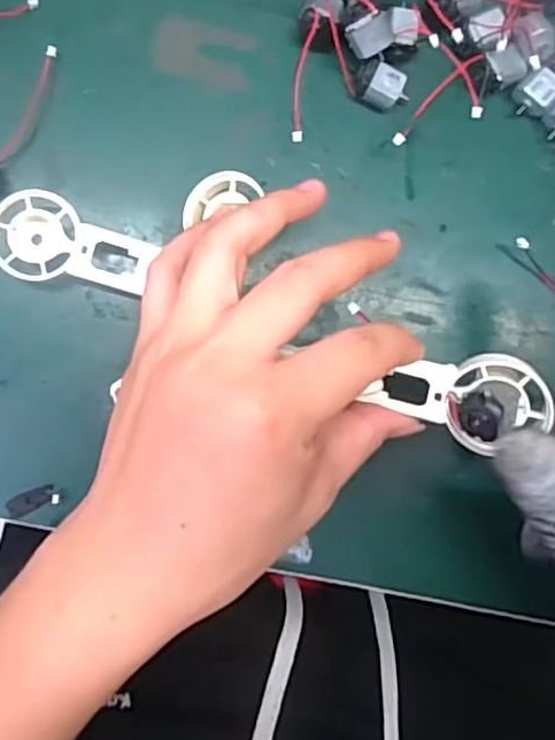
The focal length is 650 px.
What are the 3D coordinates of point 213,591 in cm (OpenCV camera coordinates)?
(-2.4, 7.6, 24.1)

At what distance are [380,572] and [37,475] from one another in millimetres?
170

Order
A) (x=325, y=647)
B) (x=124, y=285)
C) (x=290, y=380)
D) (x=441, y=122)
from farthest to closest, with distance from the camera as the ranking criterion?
(x=325, y=647) > (x=441, y=122) > (x=124, y=285) > (x=290, y=380)

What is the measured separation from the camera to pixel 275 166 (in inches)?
12.41

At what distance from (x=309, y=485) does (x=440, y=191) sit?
17.1 cm

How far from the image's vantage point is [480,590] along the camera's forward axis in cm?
33.3

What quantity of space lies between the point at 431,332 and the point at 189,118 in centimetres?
16.1

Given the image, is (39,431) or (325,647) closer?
(39,431)

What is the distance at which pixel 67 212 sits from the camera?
0.28 m

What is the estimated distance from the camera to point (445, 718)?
44.9cm

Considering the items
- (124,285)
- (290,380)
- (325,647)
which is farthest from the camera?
(325,647)

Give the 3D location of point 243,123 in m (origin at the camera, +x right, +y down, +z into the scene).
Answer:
(-0.017, -0.125, 0.312)

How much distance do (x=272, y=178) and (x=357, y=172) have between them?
0.04m

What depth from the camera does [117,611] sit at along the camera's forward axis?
239mm

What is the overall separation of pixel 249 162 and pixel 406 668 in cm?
33.0

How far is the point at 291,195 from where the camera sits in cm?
25.8

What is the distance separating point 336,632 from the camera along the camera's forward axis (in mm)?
456

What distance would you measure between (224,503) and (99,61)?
222mm

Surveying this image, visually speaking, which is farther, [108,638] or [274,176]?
[274,176]

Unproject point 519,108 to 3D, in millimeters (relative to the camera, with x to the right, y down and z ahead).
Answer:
(123, -134, 327)

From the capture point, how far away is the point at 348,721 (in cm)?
42.6

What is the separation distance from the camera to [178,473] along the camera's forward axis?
225 mm

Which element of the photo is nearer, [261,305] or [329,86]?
[261,305]
